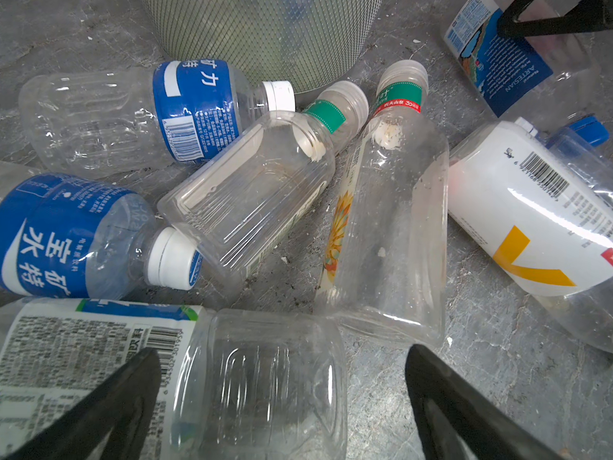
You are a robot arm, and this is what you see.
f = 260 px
the opaque white bottle seen at column 538, row 222 camera distance:
17 cm.
depth order pixel column 70, row 429 vs the white printed label seen at column 84, row 378 - farther:
The white printed label seen at column 84, row 378.
closest to lens, pixel column 467, row 93 or pixel column 526, row 67:
Pixel column 526, row 67.
estimated 3D distance, pixel column 172, row 179 to the white printed label seen at column 84, row 378:
14 cm.
pixel column 172, row 179 z-depth:
19 cm.
pixel column 38, row 71 range from camera:
20 cm.
range to pixel column 384, row 19:
30 cm.
